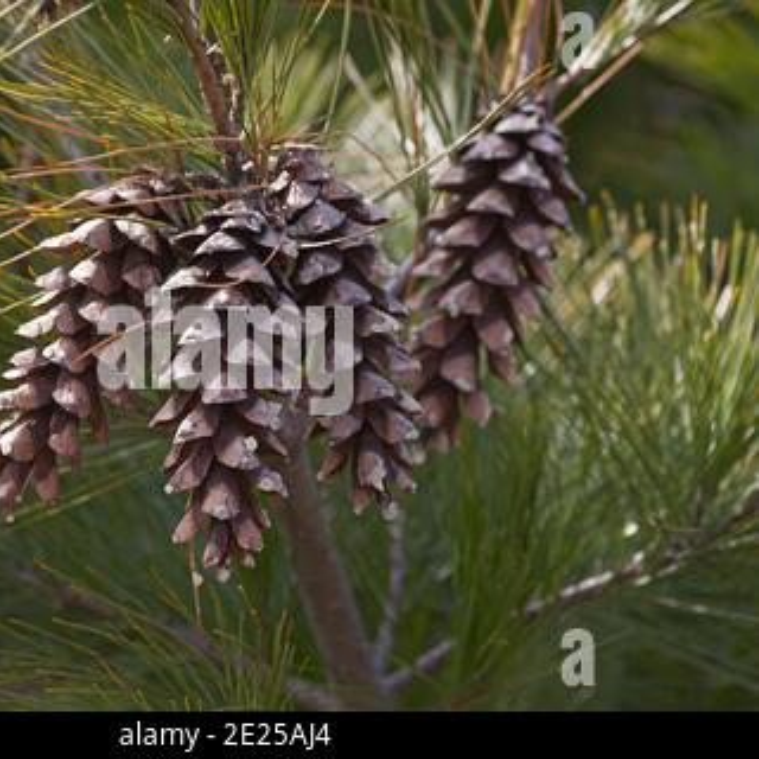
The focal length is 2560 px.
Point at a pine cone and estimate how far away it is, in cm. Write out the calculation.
Location: (219, 404)
Endpoints: (219, 565), (228, 205)
Span in the image = sqrt((228 - 219)**2 + (565 - 205)**2) = 360 px
Actual span ~ 11.8 cm
Depth = focal length * actual span / span in the image = 2560 * 11.8 / 360 = 83.9 cm
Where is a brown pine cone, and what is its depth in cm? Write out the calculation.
Location: (371, 340)
Endpoints: (309, 150), (394, 511)
Span in the image = sqrt((394 - 309)**2 + (511 - 150)**2) = 371 px
Actual span ~ 12.6 cm
Depth = focal length * actual span / span in the image = 2560 * 12.6 / 371 = 86.9 cm
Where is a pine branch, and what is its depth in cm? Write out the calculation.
Location: (198, 643)
Endpoints: (50, 584), (342, 705)
Span in the image = sqrt((342 - 50)**2 + (705 - 584)**2) = 316 px
Actual span ~ 12.8 cm
Depth = focal length * actual span / span in the image = 2560 * 12.8 / 316 = 103.7 cm
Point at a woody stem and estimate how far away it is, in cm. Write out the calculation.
Location: (326, 582)
Endpoints: (290, 421), (361, 708)
Span in the image = sqrt((361 - 290)**2 + (708 - 421)**2) = 296 px
Actual span ~ 11.5 cm
Depth = focal length * actual span / span in the image = 2560 * 11.5 / 296 = 99.5 cm
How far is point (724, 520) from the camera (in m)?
1.01
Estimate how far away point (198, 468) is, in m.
0.84
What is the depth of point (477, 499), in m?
1.03
